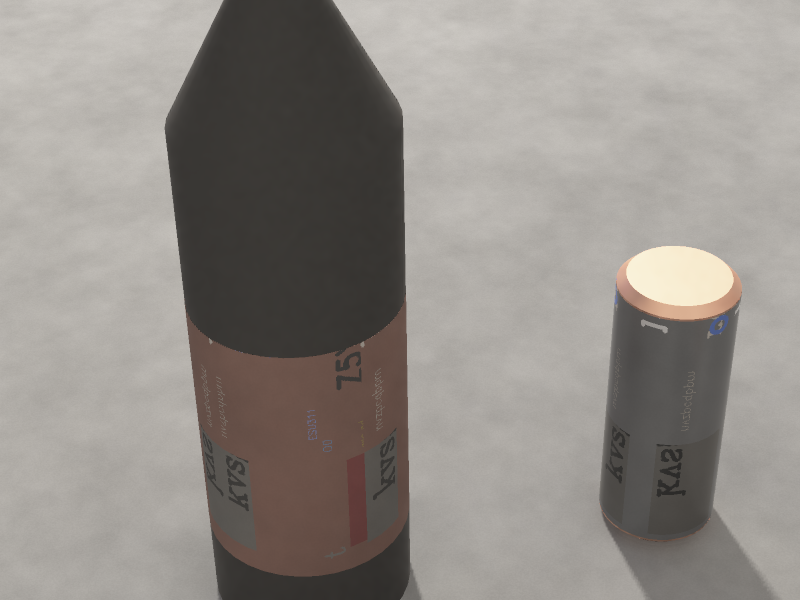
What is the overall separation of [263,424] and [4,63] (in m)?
0.612

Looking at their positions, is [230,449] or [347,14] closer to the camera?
[230,449]

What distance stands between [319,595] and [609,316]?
0.281m

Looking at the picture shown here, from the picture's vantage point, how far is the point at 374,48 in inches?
45.13

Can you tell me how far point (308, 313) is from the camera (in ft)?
1.906

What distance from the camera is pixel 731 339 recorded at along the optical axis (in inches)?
26.39

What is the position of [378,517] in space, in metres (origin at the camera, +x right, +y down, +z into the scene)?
(-0.009, 0.091, 0.657)

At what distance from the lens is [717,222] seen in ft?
3.115

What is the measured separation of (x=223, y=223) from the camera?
1.848ft

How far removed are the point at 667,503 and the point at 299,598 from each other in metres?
0.172

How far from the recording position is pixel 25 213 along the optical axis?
97.0 centimetres

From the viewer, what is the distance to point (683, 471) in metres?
0.699

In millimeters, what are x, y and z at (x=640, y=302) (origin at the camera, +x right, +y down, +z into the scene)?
(100, 1, 658)

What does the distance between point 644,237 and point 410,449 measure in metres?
0.236

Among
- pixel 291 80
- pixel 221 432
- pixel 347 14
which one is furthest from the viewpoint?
pixel 347 14

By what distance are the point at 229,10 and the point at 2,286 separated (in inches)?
16.03

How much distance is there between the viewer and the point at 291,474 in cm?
62.6

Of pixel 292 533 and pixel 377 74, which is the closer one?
pixel 377 74

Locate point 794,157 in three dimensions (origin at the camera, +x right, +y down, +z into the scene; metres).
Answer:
(0.253, -0.091, 1.011)

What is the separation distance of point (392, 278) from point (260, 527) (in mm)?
124

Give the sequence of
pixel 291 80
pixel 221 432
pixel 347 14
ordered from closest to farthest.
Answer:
pixel 291 80 < pixel 221 432 < pixel 347 14

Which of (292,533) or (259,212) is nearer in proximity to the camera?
(259,212)

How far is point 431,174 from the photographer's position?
3.281ft
